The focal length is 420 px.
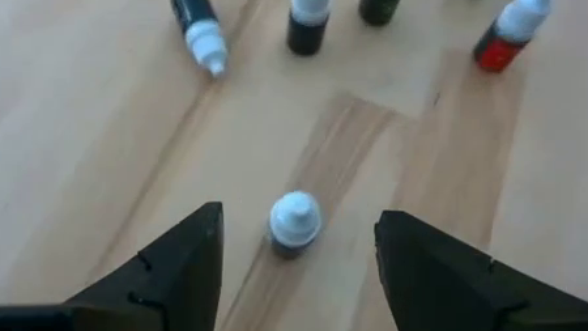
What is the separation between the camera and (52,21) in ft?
0.666

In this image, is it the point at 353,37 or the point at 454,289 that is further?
the point at 353,37

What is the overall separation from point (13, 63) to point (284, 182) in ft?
0.468

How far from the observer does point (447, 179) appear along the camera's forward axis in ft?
0.632

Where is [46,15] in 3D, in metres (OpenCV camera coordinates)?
(-0.127, -0.077, 0.204)

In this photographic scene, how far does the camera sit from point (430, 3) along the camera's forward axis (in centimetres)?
22.9

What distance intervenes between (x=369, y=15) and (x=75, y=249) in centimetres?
17.4

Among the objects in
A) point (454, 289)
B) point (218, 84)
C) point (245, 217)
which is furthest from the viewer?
point (218, 84)

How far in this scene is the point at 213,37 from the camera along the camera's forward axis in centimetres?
19.0

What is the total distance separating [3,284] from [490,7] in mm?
267

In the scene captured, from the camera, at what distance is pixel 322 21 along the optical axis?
185 mm

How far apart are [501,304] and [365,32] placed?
0.178m

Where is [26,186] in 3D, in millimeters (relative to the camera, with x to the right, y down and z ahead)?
(-114, 9, 173)

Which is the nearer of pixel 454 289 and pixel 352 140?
pixel 454 289

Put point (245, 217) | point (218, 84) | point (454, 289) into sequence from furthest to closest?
1. point (218, 84)
2. point (245, 217)
3. point (454, 289)

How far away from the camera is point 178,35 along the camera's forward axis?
0.207m

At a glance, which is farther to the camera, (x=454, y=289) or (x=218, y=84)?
(x=218, y=84)

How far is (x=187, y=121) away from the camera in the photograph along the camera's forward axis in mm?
191

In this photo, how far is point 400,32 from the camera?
0.722 ft

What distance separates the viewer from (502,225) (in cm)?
18.7

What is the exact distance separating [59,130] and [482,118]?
0.645 feet

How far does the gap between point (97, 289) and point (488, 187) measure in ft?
0.573

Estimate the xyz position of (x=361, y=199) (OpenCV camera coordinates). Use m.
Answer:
(0.029, 0.014, 0.185)
